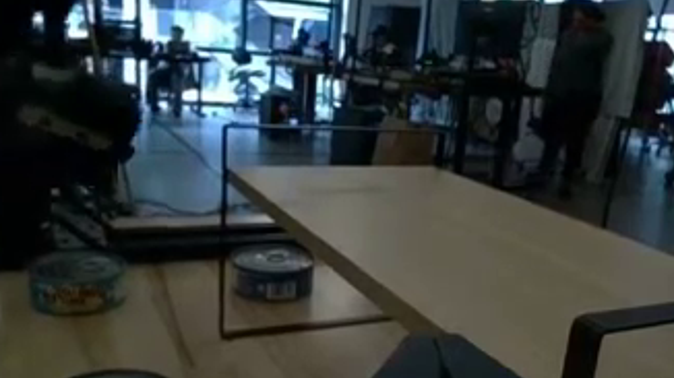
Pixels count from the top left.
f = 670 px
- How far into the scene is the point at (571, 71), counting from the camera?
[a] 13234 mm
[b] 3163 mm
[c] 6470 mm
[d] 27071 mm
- b
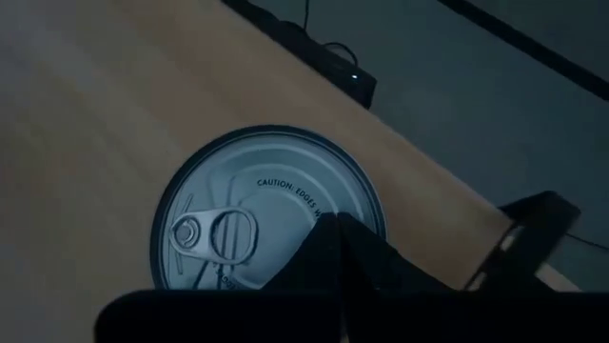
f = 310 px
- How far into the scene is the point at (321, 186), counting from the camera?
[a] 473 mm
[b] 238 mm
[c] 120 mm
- c
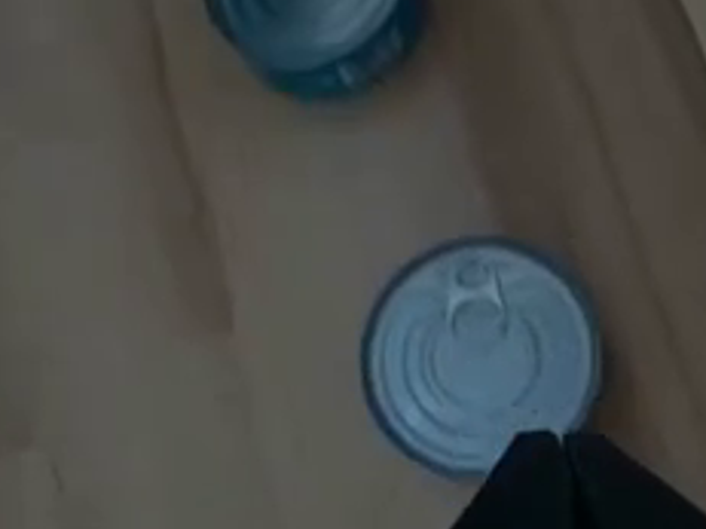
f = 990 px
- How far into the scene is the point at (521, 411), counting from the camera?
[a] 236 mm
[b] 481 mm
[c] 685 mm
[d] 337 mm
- d
